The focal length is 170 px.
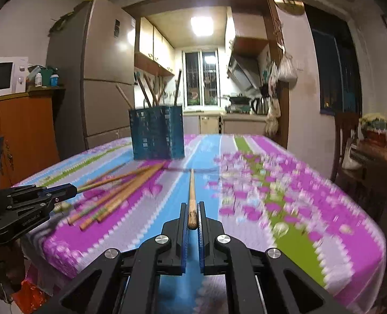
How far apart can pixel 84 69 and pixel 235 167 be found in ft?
3.210

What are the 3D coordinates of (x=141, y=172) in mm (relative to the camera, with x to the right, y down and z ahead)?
(-111, 33, 338)

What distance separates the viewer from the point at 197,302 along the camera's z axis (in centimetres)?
8.0

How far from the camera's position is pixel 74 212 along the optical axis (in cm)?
18.5

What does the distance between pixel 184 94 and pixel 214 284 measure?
370.2 centimetres

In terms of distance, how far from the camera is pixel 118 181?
0.296 meters

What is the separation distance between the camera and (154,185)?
0.905ft

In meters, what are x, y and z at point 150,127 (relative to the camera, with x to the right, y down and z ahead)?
(-0.108, -0.074, 0.402)

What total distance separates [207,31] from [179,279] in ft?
10.620

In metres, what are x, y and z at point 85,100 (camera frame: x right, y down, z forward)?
(-0.626, -0.340, 0.768)

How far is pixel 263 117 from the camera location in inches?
60.32

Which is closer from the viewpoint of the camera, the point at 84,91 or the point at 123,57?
the point at 84,91

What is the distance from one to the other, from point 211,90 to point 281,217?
364.0 cm

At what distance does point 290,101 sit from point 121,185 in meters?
1.422

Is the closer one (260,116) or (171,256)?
(171,256)

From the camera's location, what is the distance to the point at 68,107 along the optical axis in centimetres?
80.5

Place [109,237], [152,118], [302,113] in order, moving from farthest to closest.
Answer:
[302,113] → [152,118] → [109,237]

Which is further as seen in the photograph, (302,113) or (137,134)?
(302,113)

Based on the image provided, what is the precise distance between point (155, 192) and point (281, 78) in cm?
136.8

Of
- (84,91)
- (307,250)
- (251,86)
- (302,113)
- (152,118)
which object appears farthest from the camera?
(251,86)

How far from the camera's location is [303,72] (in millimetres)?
1081

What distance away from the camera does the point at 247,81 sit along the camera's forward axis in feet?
7.137

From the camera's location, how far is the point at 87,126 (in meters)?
0.813
